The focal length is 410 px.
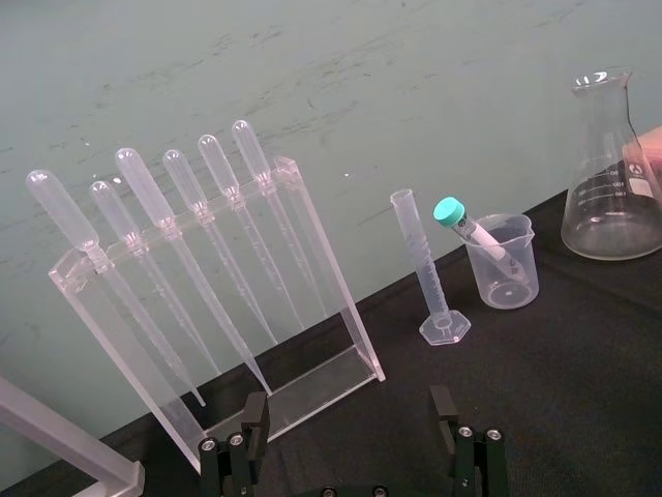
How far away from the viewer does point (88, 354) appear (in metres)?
0.596

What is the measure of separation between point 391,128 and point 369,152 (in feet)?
0.162

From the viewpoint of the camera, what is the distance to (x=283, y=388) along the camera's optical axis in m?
0.343

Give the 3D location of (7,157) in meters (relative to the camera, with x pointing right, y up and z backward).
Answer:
(-0.398, 0.111, -0.495)

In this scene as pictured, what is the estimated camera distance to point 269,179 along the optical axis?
0.928 ft

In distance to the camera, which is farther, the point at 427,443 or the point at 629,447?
the point at 427,443

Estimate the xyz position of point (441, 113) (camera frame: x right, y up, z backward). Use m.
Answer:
(0.169, 0.214, -0.648)

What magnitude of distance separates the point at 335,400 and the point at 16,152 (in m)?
0.488

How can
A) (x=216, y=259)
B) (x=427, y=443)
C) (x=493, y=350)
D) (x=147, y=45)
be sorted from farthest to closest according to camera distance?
(x=216, y=259)
(x=147, y=45)
(x=493, y=350)
(x=427, y=443)

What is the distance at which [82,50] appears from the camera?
0.485m

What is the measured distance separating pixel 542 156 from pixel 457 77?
232 mm

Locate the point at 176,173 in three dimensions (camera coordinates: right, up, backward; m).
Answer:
(-0.099, 0.047, -0.256)

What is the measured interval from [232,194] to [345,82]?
0.384 m

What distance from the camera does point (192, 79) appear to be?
528 mm

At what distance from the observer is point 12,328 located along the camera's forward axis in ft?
1.812

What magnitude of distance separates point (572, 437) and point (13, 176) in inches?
24.57

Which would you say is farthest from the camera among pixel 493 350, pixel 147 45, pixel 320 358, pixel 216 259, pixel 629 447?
pixel 216 259

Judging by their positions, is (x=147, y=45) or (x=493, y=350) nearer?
(x=493, y=350)

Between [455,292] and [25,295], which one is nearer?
[455,292]

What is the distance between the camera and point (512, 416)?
0.807 ft

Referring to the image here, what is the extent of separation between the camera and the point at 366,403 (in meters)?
0.303

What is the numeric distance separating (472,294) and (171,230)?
0.251 m

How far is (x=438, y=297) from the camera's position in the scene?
1.029 feet
